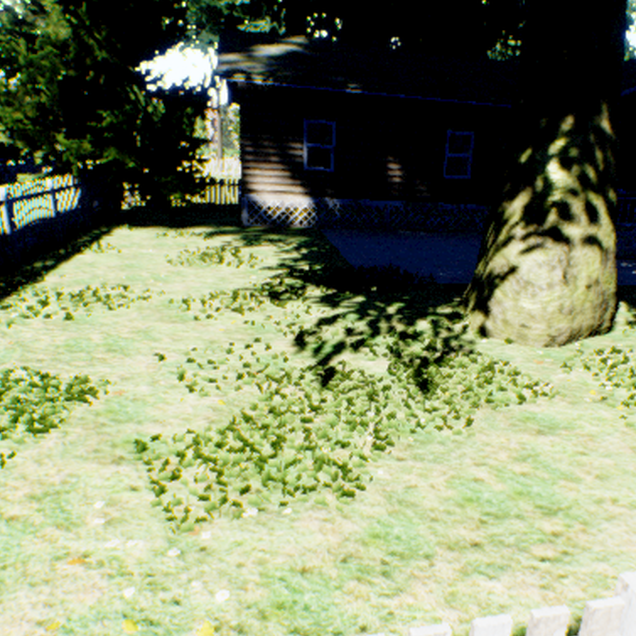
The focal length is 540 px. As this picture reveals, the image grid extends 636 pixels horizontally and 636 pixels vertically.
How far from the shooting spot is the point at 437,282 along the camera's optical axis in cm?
1188

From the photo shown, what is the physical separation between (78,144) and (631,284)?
14.8 meters

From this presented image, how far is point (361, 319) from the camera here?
899cm

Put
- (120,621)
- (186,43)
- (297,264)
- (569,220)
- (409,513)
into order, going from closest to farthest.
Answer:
1. (120,621)
2. (409,513)
3. (569,220)
4. (297,264)
5. (186,43)

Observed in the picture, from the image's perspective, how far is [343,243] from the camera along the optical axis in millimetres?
16597

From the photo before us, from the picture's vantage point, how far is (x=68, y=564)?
360cm

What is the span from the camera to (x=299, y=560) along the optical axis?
3.57 metres

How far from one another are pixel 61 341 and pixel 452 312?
612 cm

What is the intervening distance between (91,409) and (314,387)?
229 centimetres

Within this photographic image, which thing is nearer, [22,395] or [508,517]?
[508,517]

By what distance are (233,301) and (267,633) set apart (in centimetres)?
724

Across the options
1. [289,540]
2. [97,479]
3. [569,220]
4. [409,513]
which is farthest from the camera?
[569,220]

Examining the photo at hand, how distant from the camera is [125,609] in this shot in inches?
127

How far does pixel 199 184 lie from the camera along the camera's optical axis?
18.4 meters

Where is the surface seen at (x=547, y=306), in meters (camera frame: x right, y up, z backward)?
(3.44, 0.17, -7.69)

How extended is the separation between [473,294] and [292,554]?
6.78 meters

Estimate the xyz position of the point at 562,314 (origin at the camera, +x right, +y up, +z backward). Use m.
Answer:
(3.70, 0.05, -7.74)

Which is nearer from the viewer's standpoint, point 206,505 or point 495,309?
point 206,505

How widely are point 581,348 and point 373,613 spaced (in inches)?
241

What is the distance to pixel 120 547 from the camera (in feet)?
12.3

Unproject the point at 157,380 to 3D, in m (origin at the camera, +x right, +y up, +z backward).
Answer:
(-1.80, -0.74, -6.47)

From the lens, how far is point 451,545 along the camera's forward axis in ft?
12.0

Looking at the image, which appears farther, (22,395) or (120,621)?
(22,395)
